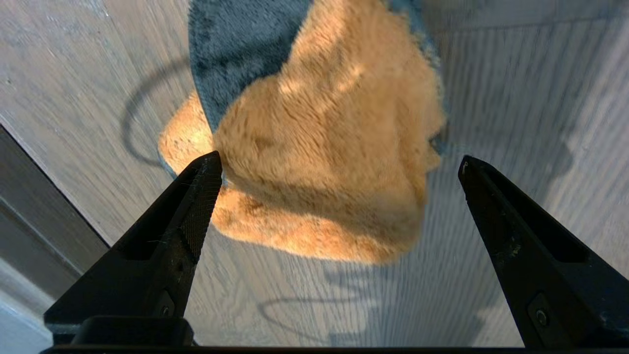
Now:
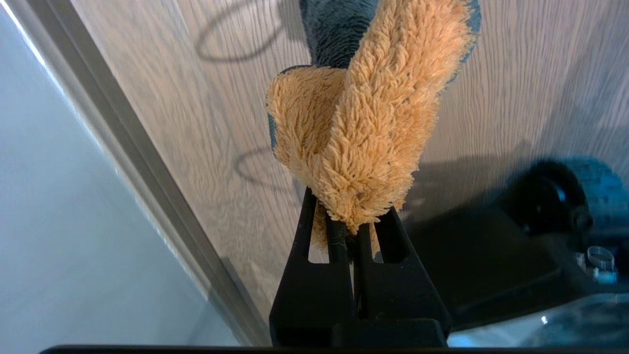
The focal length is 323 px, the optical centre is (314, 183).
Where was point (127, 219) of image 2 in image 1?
out of view
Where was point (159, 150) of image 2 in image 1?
hidden
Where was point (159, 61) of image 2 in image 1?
[128, 181]
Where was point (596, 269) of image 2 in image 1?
out of view
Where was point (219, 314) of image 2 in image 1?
out of view
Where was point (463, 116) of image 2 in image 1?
out of view
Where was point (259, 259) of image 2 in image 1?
out of view
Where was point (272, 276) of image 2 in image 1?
out of view
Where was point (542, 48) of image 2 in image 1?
out of view
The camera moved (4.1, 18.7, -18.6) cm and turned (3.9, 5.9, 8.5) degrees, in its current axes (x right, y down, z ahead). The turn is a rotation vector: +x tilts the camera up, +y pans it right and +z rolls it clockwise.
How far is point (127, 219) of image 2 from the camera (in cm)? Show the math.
Same point in image 1: out of view, so can't triangulate
Depth by eye ≈ 42.3 cm
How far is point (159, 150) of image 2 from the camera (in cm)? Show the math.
Same point in image 1: hidden, so can't triangulate
Depth by eye ≈ 47.6 cm
